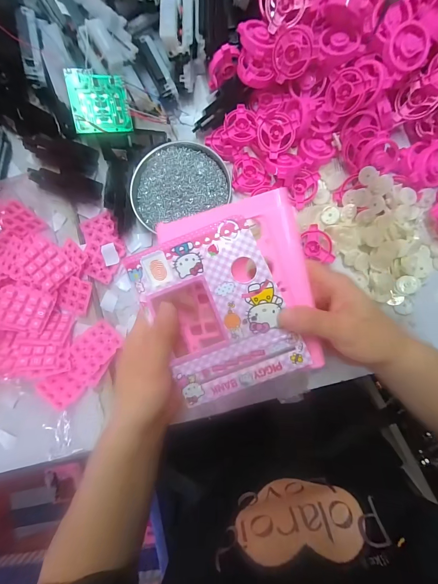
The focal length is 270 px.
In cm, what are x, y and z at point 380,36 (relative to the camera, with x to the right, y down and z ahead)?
(18.6, -29.5, 31.0)

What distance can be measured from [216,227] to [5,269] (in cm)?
31.5

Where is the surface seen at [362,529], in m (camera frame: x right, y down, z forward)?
(0.114, 0.188, 0.212)

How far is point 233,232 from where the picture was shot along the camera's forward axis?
0.222m

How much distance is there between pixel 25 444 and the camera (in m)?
0.375

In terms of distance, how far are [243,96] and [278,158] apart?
10.8 centimetres

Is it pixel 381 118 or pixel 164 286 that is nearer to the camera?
pixel 164 286

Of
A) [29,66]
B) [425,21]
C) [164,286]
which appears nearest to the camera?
[164,286]

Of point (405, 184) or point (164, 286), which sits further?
point (405, 184)

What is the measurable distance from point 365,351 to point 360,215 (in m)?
0.211

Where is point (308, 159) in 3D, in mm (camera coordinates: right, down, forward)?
(118, -176, 356)

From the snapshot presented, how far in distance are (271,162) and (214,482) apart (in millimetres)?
456

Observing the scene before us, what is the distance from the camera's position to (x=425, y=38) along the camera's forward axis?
1.001ft

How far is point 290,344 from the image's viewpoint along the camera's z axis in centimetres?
23.1

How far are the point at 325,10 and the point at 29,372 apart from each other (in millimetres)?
581

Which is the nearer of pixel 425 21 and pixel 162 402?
pixel 162 402

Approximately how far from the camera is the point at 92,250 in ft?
1.239

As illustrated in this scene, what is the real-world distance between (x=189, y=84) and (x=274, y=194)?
259 millimetres

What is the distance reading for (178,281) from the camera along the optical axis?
0.738 ft

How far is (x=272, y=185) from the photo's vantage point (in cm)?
37.3

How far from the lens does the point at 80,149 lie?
382 millimetres

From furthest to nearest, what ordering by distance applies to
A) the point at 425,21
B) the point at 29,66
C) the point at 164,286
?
1. the point at 29,66
2. the point at 425,21
3. the point at 164,286

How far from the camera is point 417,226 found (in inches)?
13.78
